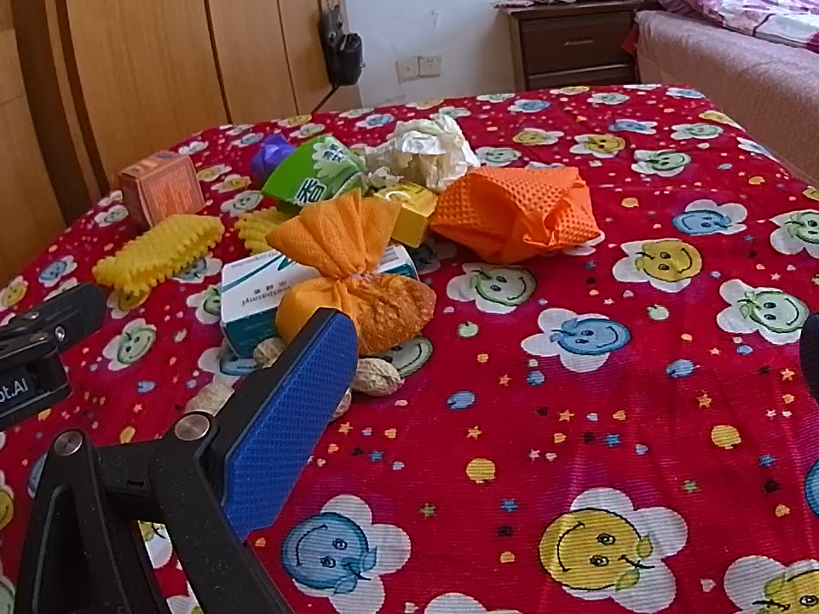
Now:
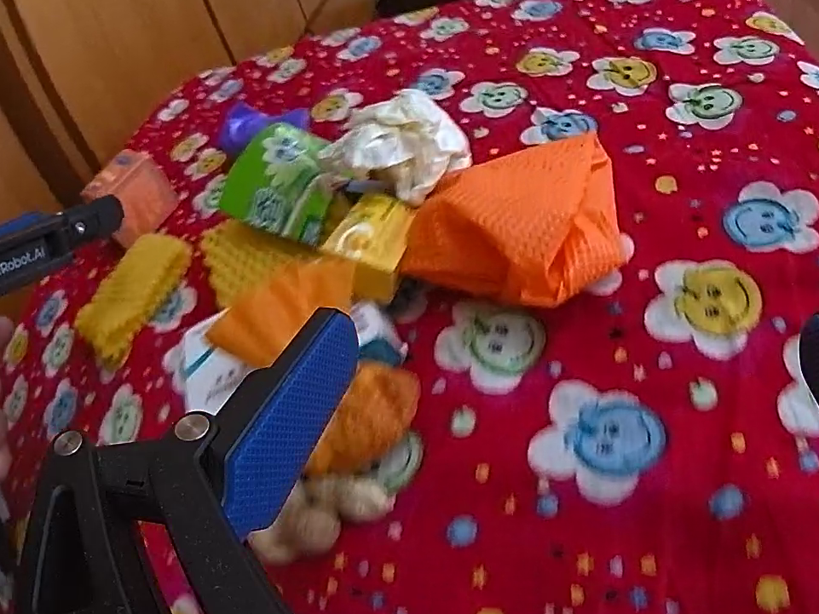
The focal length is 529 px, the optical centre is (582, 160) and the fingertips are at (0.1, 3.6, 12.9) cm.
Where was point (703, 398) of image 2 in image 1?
[658, 314]
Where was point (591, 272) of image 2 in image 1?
[575, 232]
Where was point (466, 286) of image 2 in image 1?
[477, 244]
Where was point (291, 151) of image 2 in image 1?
[336, 154]
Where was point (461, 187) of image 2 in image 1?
[483, 170]
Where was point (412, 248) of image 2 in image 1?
[442, 207]
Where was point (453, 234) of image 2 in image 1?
[474, 200]
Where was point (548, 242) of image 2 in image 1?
[546, 201]
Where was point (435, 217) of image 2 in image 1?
[463, 186]
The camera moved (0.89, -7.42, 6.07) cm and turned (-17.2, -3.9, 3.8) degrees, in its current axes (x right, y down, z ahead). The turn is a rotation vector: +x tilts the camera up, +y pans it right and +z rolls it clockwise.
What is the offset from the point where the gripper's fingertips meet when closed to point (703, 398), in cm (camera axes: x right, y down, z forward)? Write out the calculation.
Same point in image 1: (658, 314)
Lens distortion: large, but it mostly cancels out here
Without the rotation = (658, 314) rotated by (17.2, 3.9, -3.8) degrees = (696, 146)
Parallax in y = 146 - 398 = -252 px
Pixels from centre = 146 - 160 = -14 px
Depth = (focal length · move down - pixels from centre · move ahead) / parallax = (529 · (-7.42) - (-14) · 6.07) / (-252) = (-3925.18 - (-84.98)) / (-252) = -3840.2 / (-252) = 15.2 cm
Right of the camera ≈ 3.8 cm
Down from the camera ≈ 7.5 cm
From the fingertips = (right, down, depth) - fingertips = (3.8, 7.5, 15.2) - (0.1, 3.6, 12.9) = (3.7, 3.9, 2.3) cm
Between the fingers? no
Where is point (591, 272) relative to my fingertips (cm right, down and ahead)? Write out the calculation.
Same point in image 1: (575, 232)
Lens distortion: small
Without the rotation = (575, 232) rotated by (17.2, 3.9, -3.8) degrees = (611, 71)
Parallax in y = 71 - 272 = -201 px
Pixels from centre = 71 - 160 = -89 px
Depth = (focal length · move down - pixels from centre · move ahead) / parallax = (529 · (-7.42) - (-89) · 6.07) / (-201) = (-3925.18 - (-540.23)) / (-201) = -3384.95 / (-201) = 16.8 cm
Right of the camera = (x - centre x) · depth / focal length = (591 - 582) · 16.8 / 529 = 0.3 cm
Down from the camera = (y - centre y) · depth / focal length = (272 - 160) · 16.8 / 529 = 3.6 cm
From the fingertips = (right, down, depth) - fingertips = (0.3, 3.6, 16.8) - (0.1, 3.6, 12.9) = (0.2, 0.0, 3.9) cm
Between the fingers? no
